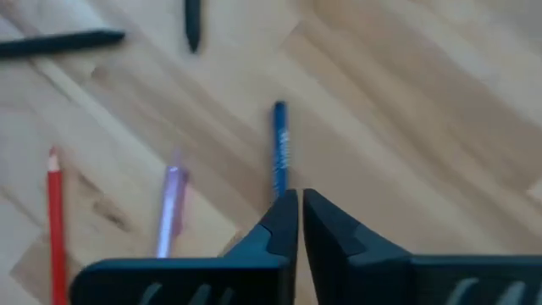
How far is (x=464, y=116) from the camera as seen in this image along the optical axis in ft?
0.536

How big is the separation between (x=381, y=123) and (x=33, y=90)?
237 millimetres

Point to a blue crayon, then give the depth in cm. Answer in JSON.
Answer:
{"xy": [279, 147], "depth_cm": 17.2}

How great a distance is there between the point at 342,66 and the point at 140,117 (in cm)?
13.6

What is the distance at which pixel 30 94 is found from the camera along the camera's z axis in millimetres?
190

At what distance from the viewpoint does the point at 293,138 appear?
0.567ft

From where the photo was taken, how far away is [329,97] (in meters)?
0.171

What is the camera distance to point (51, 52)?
18.8 centimetres

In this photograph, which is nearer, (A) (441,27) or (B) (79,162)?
(A) (441,27)

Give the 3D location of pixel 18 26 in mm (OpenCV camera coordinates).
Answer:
(-181, -88, 190)

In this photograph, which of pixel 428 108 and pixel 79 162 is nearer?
pixel 428 108

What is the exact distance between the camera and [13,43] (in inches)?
7.31

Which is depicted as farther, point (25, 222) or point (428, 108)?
point (25, 222)

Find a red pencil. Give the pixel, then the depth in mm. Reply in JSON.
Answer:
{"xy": [55, 213], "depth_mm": 185}

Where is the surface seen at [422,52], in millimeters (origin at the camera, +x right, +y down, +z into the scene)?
(88, -61, 165)

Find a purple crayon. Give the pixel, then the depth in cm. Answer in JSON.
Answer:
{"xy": [171, 199], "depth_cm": 17.9}

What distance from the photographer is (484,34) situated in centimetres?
16.2

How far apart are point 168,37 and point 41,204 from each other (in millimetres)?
146

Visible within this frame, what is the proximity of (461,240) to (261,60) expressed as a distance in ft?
0.540

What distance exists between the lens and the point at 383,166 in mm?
168
